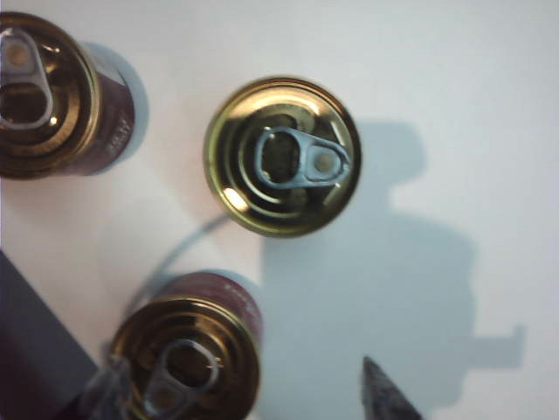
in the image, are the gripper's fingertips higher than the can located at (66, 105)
No.
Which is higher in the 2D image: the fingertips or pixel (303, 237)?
Pixel (303, 237) is higher in the 2D image.
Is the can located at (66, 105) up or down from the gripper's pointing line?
Go up.
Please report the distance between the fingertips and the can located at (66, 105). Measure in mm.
103 mm, roughly.
